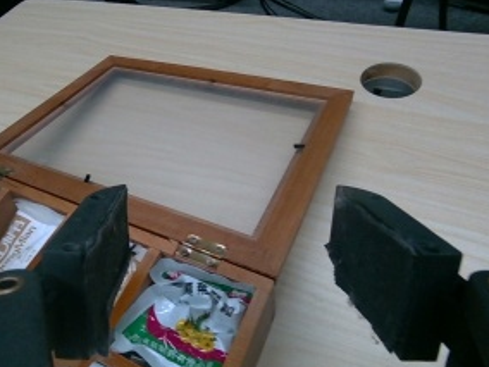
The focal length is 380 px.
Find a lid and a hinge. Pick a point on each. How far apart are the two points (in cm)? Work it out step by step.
Lid: pixel (212, 138), depth ~ 32.7 cm
Hinge: pixel (204, 250), depth ~ 20.4 cm
Offset in the image plane ~ 7.7 cm
Depth offset = 32.7 - 20.4 = 12.3 cm
Straight-line distance = sqrt(offset in the image plane**2 + depth offset**2) = sqrt(7.7**2 + 12.3**2) = 14.5 cm
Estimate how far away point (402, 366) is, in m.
0.200
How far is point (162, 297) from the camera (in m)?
0.196
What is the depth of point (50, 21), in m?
0.522
